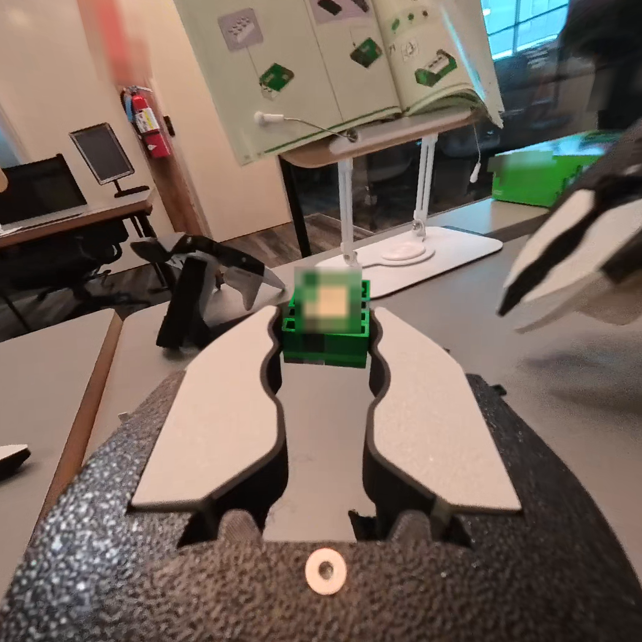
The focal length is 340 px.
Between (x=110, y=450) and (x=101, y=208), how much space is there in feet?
5.659

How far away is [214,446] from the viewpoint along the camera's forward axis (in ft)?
0.235

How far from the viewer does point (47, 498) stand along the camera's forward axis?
0.689ft

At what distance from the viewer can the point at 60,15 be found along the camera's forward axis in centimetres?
266.5

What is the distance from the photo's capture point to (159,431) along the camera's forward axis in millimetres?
75

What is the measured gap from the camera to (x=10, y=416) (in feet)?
0.981

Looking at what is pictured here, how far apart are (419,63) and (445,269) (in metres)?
0.212

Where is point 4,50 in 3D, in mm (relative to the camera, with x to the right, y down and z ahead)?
(-2359, -2012, 2645)

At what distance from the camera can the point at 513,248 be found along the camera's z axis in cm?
44.7

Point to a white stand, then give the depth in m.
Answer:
(412, 254), 0.460 m

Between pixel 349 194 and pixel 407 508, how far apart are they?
0.397m

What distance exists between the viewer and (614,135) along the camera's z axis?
55.9cm

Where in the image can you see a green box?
[539,176]

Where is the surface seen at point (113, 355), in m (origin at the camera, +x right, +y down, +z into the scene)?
(-0.245, 0.042, 0.402)

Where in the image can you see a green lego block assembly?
(325, 342)

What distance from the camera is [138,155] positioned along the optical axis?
3.105 metres

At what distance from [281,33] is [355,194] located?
11.636ft

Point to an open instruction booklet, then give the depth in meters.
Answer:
(338,31), 0.324 meters

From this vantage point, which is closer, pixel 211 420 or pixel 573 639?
pixel 573 639

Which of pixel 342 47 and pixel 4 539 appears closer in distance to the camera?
pixel 4 539

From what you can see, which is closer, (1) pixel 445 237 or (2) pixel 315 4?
(2) pixel 315 4
